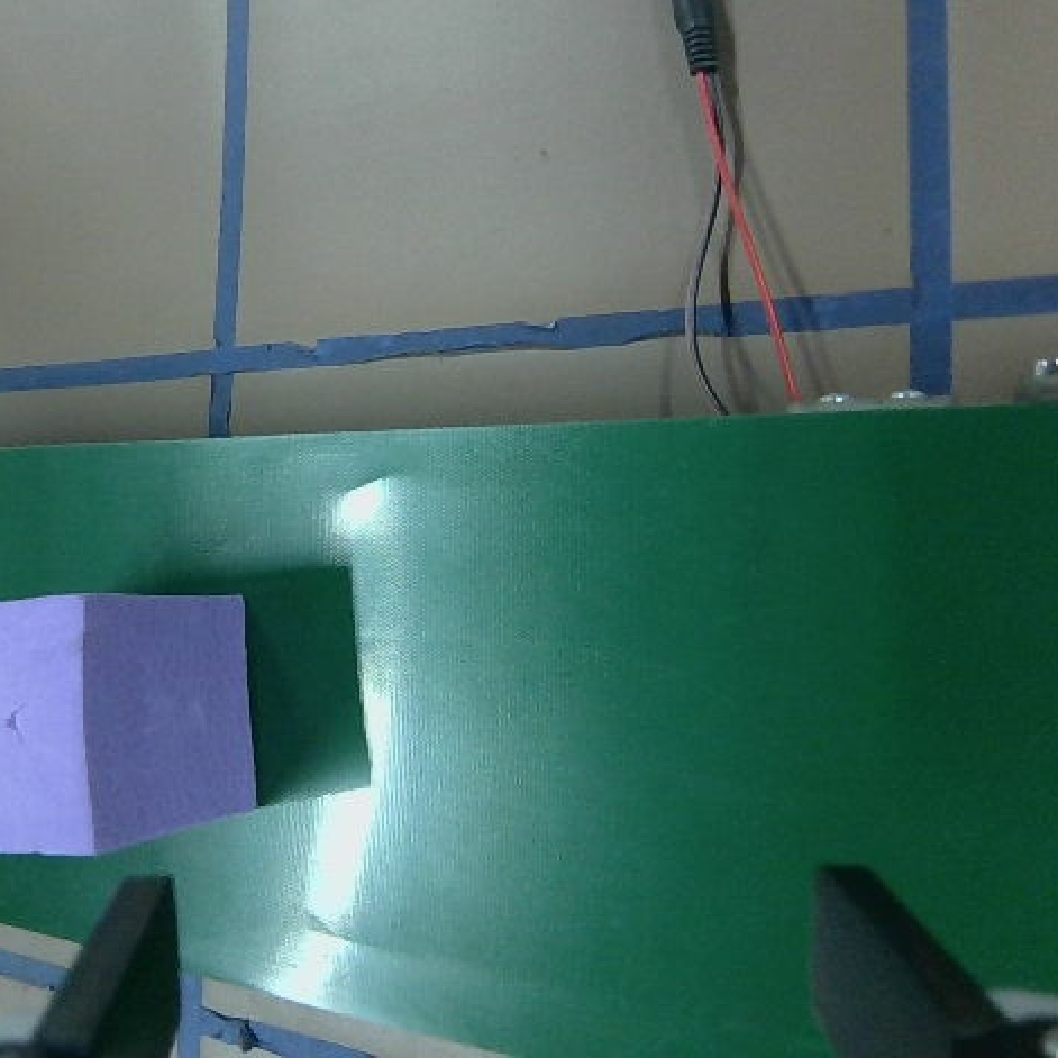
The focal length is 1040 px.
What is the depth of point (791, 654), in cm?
22.7
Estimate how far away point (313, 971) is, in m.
0.274
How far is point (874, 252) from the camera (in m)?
0.290
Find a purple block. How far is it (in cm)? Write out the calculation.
Pixel: (84, 715)
Edges: (85, 595), (89, 854)
Size in pixels = sqrt((89 - 85)^2 + (854 - 595)^2) = 259 px
Real size: about 6.0 cm
Depth = focal length * real size / size in pixels = 1040 * 6.0 / 259 = 24.1 cm
